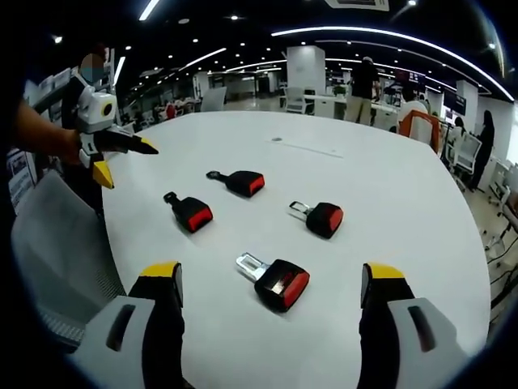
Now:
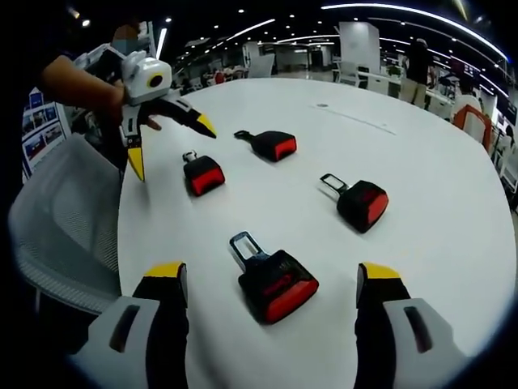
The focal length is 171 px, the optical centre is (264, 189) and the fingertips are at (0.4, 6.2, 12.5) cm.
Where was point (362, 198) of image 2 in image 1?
[323, 214]
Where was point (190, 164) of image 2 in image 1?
[178, 205]
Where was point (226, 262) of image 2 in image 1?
[238, 280]
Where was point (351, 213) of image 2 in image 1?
[317, 226]
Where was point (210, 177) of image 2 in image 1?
[201, 215]
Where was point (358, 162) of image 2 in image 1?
[316, 187]
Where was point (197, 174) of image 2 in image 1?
[190, 214]
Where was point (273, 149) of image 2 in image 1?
[248, 187]
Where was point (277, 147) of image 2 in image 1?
[250, 185]
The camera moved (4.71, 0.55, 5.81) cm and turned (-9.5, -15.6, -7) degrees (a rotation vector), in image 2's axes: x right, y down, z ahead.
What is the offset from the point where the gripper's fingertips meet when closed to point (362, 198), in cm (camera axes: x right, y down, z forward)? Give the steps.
Match in image 1: (323, 214)
Lens distortion: too large to triangulate
Depth by eye ≈ 15.8 cm
Right of the camera ≈ 10.2 cm
Down from the camera ≈ 0.9 cm
From the fingertips = (right, down, depth) - fingertips = (10.2, 0.9, 15.8) - (0.4, 6.2, 12.5) = (9.8, -5.3, 3.3) cm
Would closing now pinch that exact spot? no
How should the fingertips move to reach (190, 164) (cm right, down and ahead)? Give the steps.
Match in image 1: (178, 205)
Lens distortion: too large to triangulate
Depth by eye ≈ 25.7 cm
Right of the camera ≈ -11.9 cm
Down from the camera ≈ -4.2 cm
From the fingertips = (right, down, depth) - fingertips = (-11.9, -4.2, 25.7) - (0.4, 6.2, 12.5) = (-12.3, -10.4, 13.2) cm
Would closing now pinch that exact spot? no
